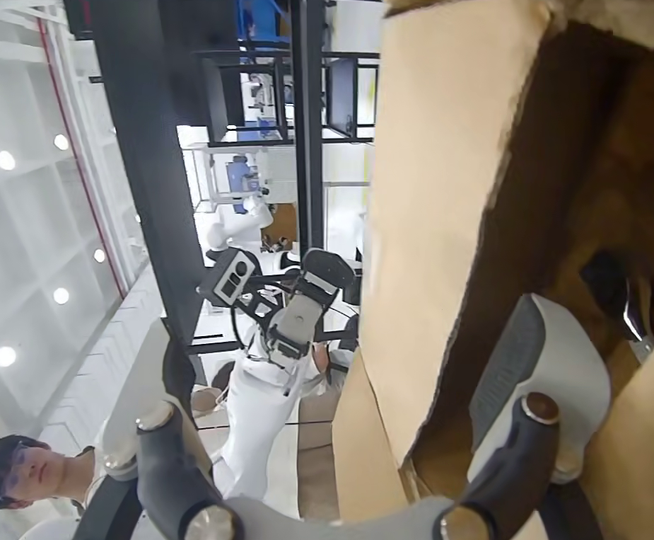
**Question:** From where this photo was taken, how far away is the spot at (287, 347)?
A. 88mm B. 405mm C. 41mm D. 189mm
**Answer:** B.

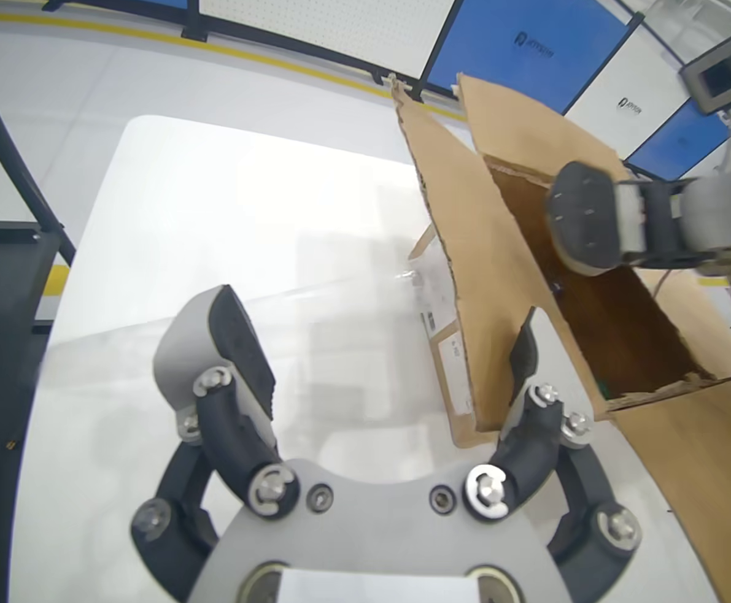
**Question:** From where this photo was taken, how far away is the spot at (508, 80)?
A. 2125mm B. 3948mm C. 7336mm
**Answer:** A.

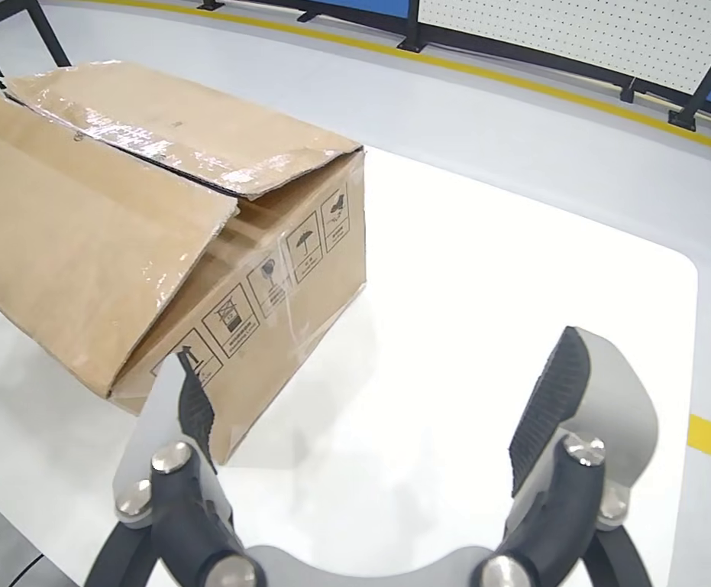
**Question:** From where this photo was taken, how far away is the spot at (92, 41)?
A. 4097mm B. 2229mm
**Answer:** B.

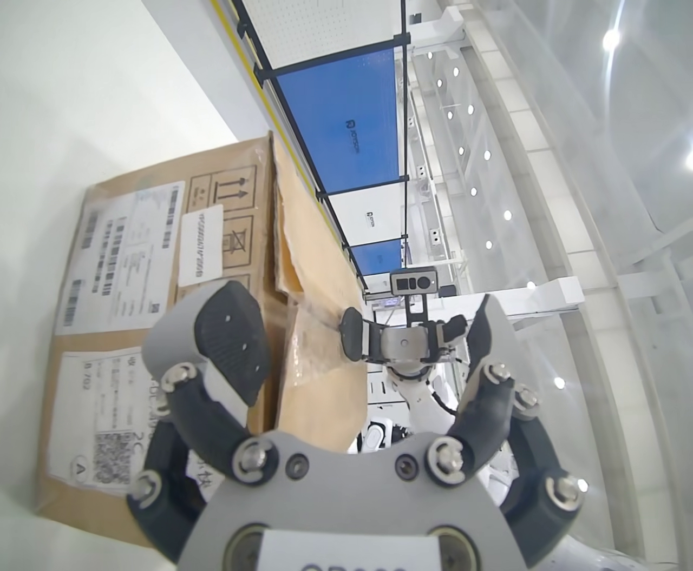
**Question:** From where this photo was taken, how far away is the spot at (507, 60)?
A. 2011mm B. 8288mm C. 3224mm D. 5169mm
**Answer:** D.

